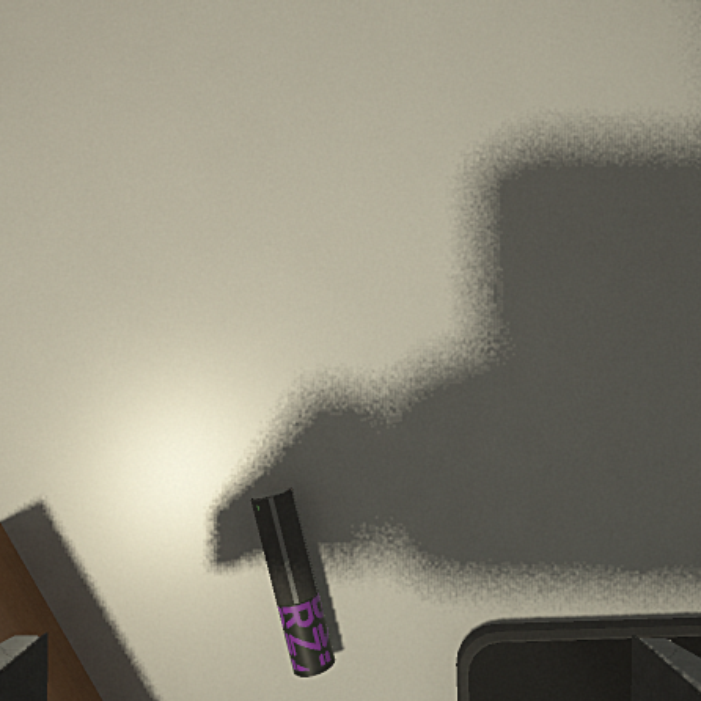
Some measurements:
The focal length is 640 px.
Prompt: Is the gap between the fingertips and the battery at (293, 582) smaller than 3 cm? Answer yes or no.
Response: No

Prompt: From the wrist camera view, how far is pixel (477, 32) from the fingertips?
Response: 15.1 cm from the fingertips.

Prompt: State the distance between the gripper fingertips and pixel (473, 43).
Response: Around 14.9 cm to pixel (473, 43).

